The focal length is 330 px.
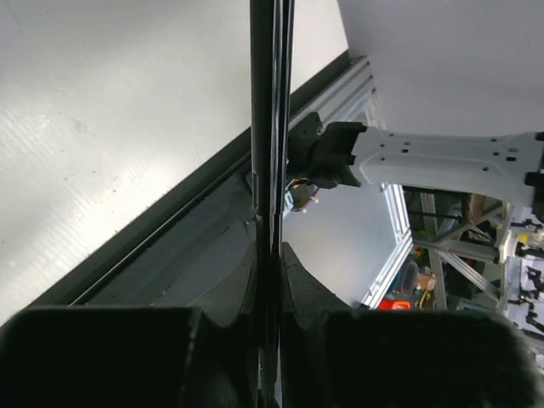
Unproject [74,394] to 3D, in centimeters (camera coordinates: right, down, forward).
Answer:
(-1.8, 1.6, 2.9)

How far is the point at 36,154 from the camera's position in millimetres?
313

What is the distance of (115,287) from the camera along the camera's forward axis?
1.270ft

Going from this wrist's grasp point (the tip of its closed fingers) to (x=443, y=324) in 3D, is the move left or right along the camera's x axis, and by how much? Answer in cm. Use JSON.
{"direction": "right", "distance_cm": 1.9}

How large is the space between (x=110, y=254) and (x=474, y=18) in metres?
0.65

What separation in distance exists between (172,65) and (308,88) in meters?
0.27

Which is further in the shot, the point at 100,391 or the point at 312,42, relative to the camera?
the point at 312,42

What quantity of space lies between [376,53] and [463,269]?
2723 millimetres

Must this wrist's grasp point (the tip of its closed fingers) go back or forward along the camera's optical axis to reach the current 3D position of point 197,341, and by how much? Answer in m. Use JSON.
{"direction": "back", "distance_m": 0.110}

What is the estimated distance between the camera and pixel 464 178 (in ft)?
1.23

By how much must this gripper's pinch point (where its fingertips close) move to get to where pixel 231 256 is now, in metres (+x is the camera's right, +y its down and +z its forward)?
(-0.062, 0.054, 0.355)

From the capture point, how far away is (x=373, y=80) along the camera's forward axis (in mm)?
717

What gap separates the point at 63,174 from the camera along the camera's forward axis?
0.33 meters

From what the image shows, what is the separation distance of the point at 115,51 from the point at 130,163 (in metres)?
0.12

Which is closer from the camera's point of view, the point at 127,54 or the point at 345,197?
the point at 127,54

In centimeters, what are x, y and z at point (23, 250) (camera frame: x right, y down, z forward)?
(-24.1, 3.9, 31.8)

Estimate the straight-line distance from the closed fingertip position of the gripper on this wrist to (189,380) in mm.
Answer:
113

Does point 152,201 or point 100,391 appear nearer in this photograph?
point 100,391

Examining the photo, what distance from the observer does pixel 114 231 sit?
37.8 cm

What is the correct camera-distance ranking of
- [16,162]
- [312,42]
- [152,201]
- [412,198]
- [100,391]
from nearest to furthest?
[100,391], [16,162], [152,201], [312,42], [412,198]

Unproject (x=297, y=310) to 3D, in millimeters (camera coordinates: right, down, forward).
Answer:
(5, 23, 75)

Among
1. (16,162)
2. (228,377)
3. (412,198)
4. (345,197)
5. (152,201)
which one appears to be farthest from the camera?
(412,198)

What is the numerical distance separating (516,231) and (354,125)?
7.098 ft

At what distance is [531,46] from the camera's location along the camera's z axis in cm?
51.7

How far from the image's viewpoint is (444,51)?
1.954 ft

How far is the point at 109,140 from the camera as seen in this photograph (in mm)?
358

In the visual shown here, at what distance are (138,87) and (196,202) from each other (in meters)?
0.16
